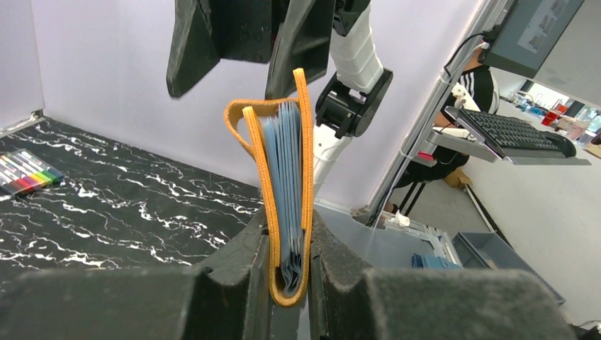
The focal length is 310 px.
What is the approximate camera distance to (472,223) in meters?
2.887

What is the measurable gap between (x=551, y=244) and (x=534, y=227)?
200mm

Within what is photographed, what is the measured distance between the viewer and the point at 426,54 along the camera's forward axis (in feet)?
2.389

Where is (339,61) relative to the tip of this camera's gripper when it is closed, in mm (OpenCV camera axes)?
(69, -183, 307)

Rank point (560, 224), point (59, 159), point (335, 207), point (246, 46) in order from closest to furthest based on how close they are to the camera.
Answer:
point (246, 46)
point (59, 159)
point (335, 207)
point (560, 224)

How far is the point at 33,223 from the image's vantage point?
59.4 cm

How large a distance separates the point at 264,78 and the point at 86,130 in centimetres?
57.2

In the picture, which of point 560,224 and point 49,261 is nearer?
point 49,261

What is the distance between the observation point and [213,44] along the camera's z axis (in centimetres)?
19.9

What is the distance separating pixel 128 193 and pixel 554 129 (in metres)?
3.441

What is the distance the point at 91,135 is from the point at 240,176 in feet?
1.471

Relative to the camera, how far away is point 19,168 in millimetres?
684

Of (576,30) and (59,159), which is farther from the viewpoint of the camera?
(576,30)

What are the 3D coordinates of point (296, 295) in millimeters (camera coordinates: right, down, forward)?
(1, 43, 107)

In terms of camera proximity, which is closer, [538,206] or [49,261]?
[49,261]

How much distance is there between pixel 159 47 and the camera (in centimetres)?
77.8

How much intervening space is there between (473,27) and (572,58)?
10.419 ft

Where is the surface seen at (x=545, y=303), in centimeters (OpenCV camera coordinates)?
(2.6, 1.3, 3.1)

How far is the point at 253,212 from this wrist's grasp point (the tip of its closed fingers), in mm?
686

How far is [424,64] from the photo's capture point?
738 mm

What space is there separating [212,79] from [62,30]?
415 millimetres

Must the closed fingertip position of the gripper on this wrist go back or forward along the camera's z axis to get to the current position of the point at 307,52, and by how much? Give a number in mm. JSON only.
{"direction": "forward", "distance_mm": 49}

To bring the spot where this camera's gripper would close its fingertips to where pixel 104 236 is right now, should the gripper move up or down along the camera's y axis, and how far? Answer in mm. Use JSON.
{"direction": "down", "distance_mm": 113}

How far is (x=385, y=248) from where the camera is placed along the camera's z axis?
0.858m

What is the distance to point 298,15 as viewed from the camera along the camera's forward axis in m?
0.167

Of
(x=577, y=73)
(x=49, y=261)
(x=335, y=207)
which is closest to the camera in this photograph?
(x=49, y=261)

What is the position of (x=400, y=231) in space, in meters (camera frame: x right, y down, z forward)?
(0.327, 0.184, 0.951)
